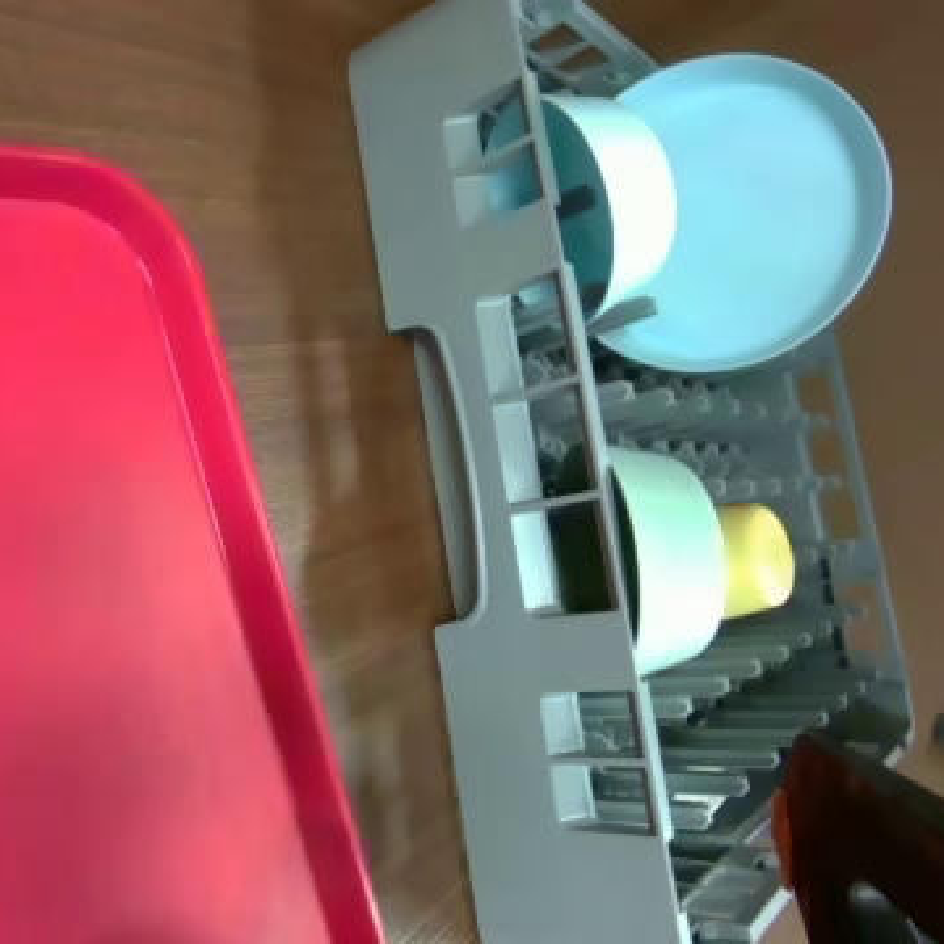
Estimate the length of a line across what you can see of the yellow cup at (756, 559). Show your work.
True size ≈ 6.0 cm
Edges: (754, 506), (760, 613)
Size in pixels = √((760 - 754)² + (613 - 506)²) = 107 px
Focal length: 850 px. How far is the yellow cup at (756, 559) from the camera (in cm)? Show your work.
Depth = focal length × true size / size in pixels = 850 × 6.0 / 107 = 47.7 cm
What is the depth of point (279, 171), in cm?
40.6
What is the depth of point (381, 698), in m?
0.389
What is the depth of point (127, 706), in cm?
29.4
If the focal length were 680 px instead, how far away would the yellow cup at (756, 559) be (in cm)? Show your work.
Depth = focal length × true size / size in pixels = 680 × 6.0 / 107 = 38.1 cm
